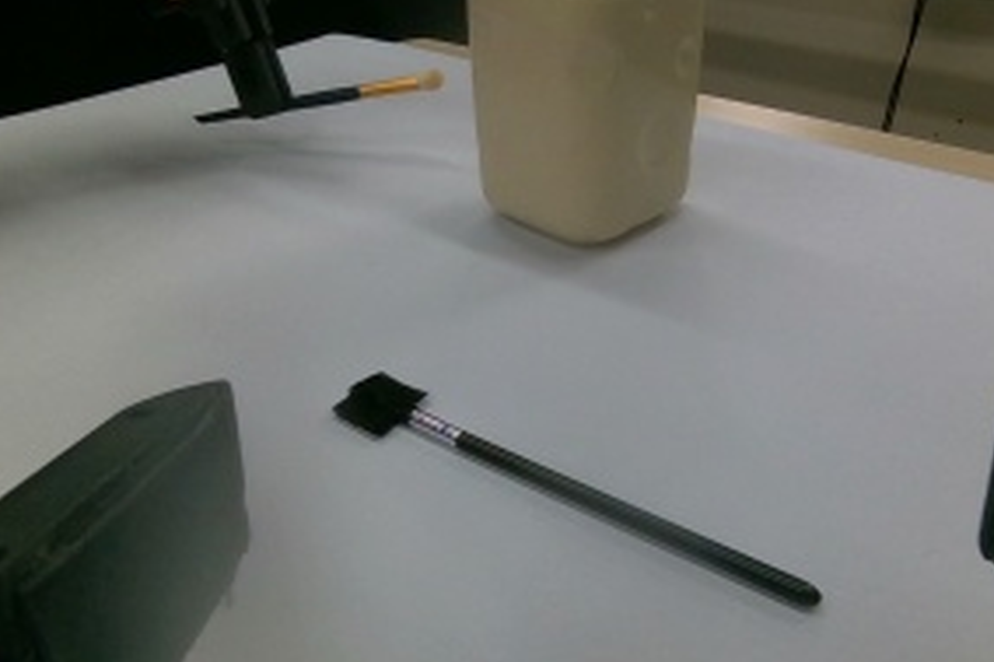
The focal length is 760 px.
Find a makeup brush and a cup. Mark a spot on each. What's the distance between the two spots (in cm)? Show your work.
Makeup brush: at (425, 82), depth ~ 50.6 cm
Cup: at (586, 15), depth ~ 28.7 cm
Offset in the image plane ~ 10.9 cm
Depth offset = 50.6 - 28.7 = 21.9 cm
Distance = sqrt(offset in the image plane**2 + depth offset**2) = sqrt(10.9**2 + 21.9**2) = 24.5 cm
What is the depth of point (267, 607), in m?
0.198
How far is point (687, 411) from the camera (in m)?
0.258
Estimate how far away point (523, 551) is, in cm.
21.1
